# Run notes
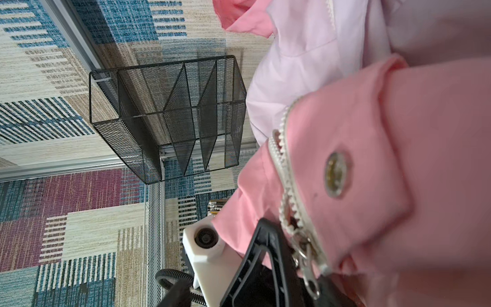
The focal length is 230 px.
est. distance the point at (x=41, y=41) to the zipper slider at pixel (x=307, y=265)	0.596 meters.
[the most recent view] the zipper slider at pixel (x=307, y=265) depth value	0.113 meters.
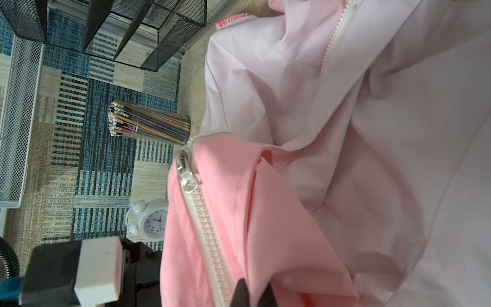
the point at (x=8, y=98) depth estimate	0.566 meters.
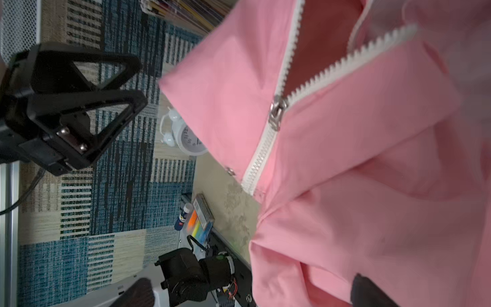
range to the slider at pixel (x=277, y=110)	0.156 meters.
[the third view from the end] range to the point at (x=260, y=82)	0.321 meters.
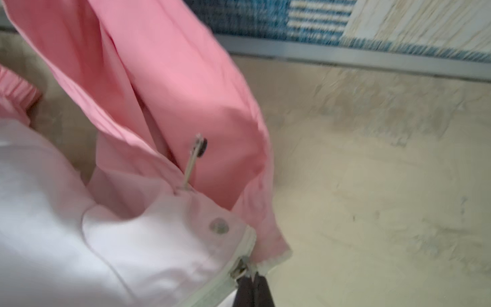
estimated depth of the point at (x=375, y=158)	0.247 meters.
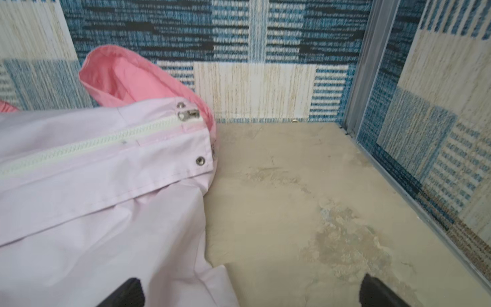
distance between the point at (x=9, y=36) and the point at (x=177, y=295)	0.527 meters.
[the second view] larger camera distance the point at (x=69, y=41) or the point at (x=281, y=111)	The point at (x=69, y=41).
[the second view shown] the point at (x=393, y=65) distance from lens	0.201 meters.
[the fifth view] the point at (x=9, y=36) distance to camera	0.420 meters.
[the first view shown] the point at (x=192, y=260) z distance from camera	0.206 meters.
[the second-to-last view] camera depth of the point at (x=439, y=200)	0.232 meters.
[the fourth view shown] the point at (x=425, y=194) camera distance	0.234 meters.
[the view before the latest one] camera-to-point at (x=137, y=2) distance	0.214 meters.
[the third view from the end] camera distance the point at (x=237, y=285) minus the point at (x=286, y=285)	0.305 meters.
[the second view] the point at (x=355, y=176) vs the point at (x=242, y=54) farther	The point at (x=242, y=54).
